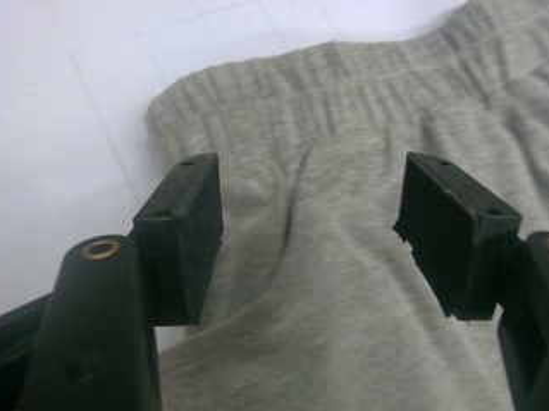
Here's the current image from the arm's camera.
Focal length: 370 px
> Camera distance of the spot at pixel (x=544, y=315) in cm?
6.0 cm
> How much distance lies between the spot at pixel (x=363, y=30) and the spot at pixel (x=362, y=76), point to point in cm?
5.0 cm
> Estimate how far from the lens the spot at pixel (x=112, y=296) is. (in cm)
6.3 cm
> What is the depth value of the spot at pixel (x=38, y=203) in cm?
14.7 cm
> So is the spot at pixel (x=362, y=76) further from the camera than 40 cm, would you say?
no
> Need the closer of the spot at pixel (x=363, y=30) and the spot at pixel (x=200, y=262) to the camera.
the spot at pixel (x=200, y=262)
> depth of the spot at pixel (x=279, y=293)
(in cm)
11.9 cm
